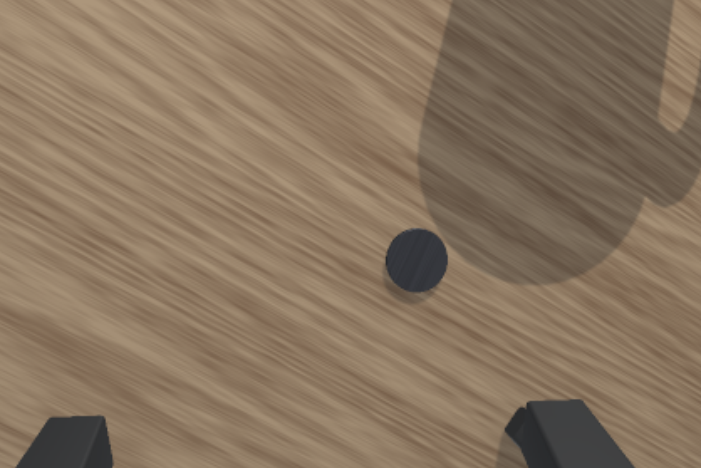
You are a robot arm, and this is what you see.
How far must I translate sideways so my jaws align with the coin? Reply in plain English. I'd say 3.5 centimetres to the right.
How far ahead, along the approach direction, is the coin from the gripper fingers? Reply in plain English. Around 9.5 centimetres forward.
